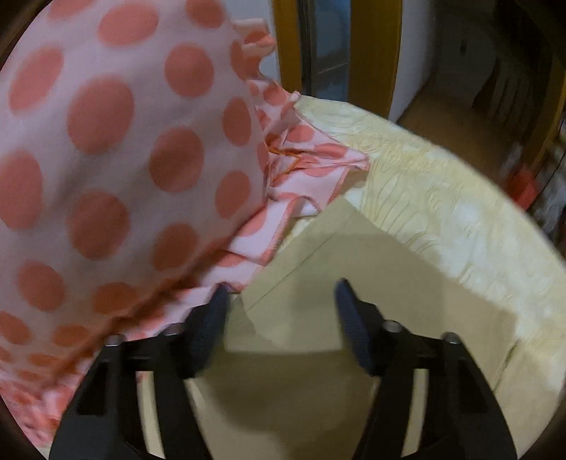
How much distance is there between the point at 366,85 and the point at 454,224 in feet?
4.418

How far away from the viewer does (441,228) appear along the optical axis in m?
0.128

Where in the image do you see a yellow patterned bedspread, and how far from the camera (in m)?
[442,188], 0.147 m

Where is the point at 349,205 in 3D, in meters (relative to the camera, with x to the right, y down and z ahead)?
(0.050, -0.019, 0.153)

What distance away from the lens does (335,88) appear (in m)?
1.020

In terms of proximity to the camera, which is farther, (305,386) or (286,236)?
(286,236)

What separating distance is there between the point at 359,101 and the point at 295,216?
139.9cm

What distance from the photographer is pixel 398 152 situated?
6.88 inches

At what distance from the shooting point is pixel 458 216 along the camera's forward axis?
0.429 ft

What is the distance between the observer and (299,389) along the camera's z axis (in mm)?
93

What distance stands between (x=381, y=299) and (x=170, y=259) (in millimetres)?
126

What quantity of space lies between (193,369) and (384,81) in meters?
1.468

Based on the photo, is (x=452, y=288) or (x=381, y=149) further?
(x=381, y=149)

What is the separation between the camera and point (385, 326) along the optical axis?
0.231 feet

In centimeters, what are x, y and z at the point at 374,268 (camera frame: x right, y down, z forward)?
(5.6, 2.3, 12.2)

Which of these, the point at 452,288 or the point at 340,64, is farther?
the point at 340,64

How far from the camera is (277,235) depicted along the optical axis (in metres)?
0.143

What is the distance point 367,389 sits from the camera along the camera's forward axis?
86mm
